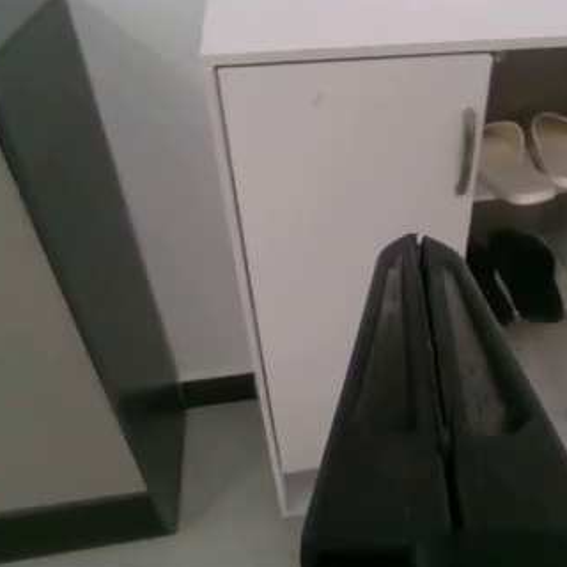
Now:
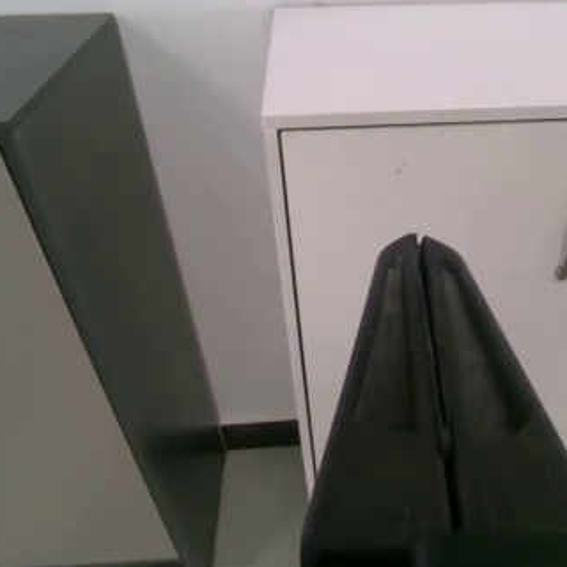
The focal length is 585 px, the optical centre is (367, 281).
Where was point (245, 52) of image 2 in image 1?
[183, 21]
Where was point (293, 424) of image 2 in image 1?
[249, 377]
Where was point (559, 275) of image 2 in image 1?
[457, 190]
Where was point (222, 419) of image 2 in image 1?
[181, 376]
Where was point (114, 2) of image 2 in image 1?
out of view
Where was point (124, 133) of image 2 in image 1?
[77, 96]
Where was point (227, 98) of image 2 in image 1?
[169, 64]
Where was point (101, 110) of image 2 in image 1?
[56, 72]
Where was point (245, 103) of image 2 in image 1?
[185, 69]
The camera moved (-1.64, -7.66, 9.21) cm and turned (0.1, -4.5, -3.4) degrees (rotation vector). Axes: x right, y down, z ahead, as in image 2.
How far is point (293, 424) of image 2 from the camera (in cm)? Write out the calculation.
In image 1: (249, 377)
Lens distortion: small
Without the rotation = (249, 377) rotated by (-0.1, 4.5, 3.4) degrees = (291, 371)
Disparity in y = 371 − 424 = -53 px
Pixels from centre = 371 − 281 = 90 px
Depth = (focal length × move down − pixels from centre × move ahead) / disparity = (585 × (-7.66) − 90 × 9.21) / (-53) = (-4481.1 − 828.9) / (-53) = -5310 / (-53) = 100.2 cm
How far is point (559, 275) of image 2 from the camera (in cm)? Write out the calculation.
In image 1: (457, 190)
Lens distortion: small
Without the rotation = (457, 190) rotated by (-0.1, 4.5, 3.4) degrees = (510, 197)
Disparity in y = 197 − 275 = -78 px
Pixels from centre = 197 − 281 = -84 px
Depth = (focal length × move down − pixels from centre × move ahead) / disparity = (585 × (-7.66) − (-84) × 9.21) / (-78) = (-4481.1 − (-773.64)) / (-78) = -3707.46 / (-78) = 47.5 cm
